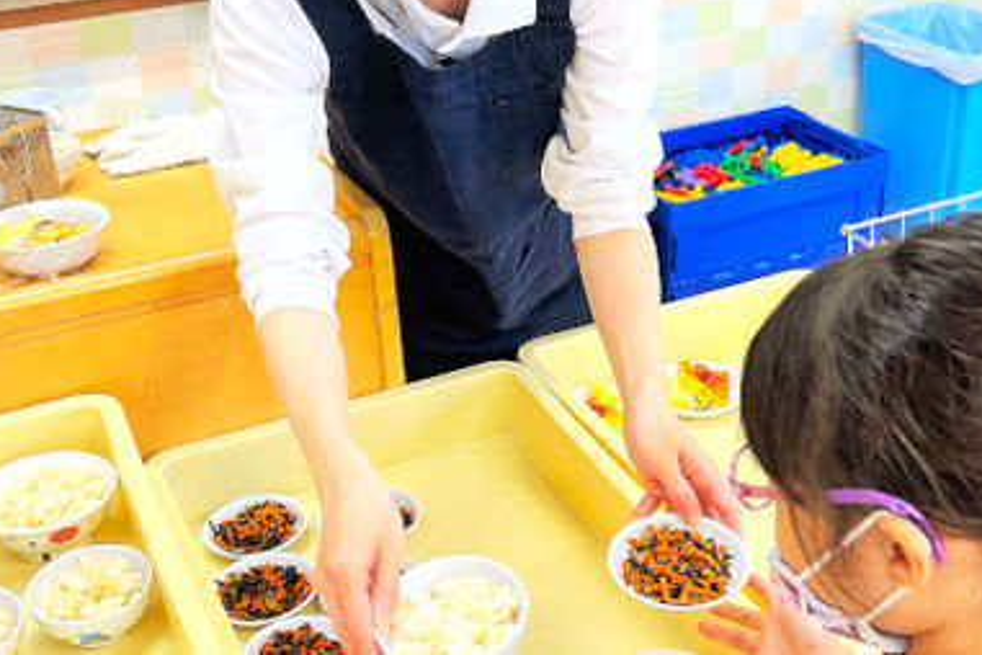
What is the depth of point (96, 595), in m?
1.128
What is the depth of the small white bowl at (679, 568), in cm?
109.4
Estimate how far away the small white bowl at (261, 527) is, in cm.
127.8
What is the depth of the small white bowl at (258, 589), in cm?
119.2
